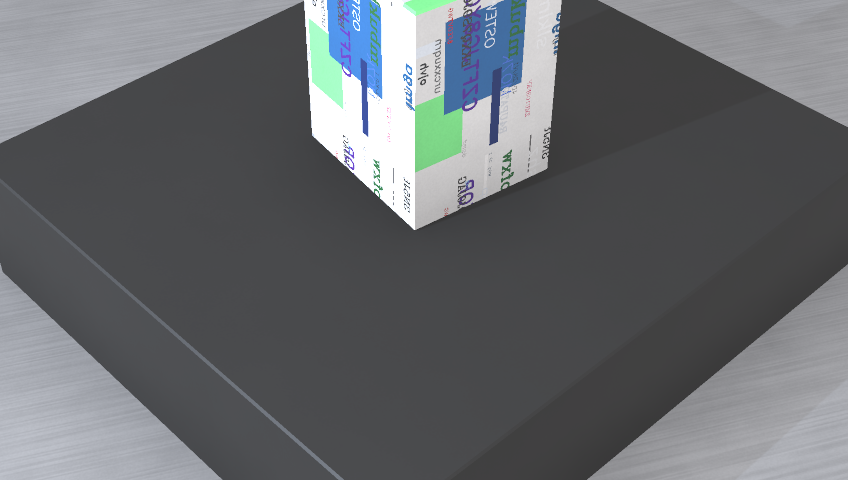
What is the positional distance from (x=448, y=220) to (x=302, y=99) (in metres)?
0.09

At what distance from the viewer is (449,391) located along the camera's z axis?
1.374 feet

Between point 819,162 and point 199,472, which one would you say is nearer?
point 199,472

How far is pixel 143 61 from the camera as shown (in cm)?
66.0

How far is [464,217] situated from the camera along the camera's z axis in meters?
0.48

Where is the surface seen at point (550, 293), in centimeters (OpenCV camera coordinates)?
(4.2, 1.8, 45.2)

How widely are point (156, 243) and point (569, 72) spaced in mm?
185

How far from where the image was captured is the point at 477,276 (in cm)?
45.8

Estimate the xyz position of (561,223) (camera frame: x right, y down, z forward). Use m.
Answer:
(0.049, -0.006, 0.479)

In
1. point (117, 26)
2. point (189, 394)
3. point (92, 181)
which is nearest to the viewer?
point (189, 394)

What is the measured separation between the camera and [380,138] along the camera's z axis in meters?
0.47

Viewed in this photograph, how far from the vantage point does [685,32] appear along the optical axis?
0.68 metres

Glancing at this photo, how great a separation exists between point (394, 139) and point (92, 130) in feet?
0.43

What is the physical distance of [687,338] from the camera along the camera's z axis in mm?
469

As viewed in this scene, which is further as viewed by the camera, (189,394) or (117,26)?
(117,26)

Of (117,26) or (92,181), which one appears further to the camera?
(117,26)

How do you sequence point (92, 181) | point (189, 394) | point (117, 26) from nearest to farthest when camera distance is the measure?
point (189, 394), point (92, 181), point (117, 26)

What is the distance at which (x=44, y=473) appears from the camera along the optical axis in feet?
1.54

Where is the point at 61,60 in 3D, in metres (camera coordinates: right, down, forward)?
(-0.177, -0.088, 0.660)

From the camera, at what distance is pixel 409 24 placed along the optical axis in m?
0.42

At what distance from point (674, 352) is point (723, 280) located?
0.098ft

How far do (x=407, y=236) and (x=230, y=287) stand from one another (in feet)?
0.21

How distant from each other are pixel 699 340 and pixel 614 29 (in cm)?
15.8
